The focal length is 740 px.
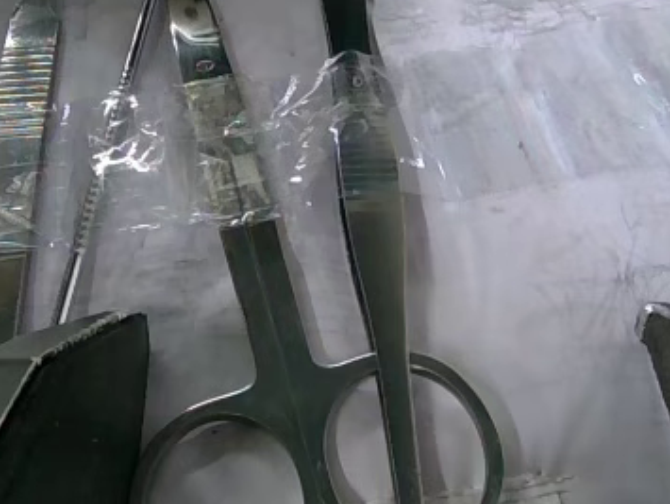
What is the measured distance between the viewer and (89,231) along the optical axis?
0.380 ft

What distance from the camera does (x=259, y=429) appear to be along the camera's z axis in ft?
0.32

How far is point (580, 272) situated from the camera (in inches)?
4.35

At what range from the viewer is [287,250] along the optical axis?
4.47 inches

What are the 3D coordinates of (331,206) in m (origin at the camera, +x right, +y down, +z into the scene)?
(-0.001, -0.007, 0.118)

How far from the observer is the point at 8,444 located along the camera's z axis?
0.198 feet

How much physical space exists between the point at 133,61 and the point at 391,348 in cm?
7.6

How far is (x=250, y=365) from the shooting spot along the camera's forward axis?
0.10 m

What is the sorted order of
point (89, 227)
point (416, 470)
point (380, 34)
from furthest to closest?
point (380, 34)
point (89, 227)
point (416, 470)

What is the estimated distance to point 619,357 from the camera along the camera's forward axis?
0.10m

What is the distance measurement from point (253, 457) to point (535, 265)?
0.05 metres

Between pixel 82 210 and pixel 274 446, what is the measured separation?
51mm

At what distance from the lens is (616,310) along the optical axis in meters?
0.11

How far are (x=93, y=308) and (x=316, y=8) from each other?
0.08 metres

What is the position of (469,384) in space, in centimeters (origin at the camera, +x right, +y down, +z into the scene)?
(1.8, 1.8, 10.1)

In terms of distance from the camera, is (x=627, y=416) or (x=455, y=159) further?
(x=455, y=159)

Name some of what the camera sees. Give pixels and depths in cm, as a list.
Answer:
- dark-tipped forceps (357, 151): 12.4 cm

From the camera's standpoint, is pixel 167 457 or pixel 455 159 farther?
pixel 455 159
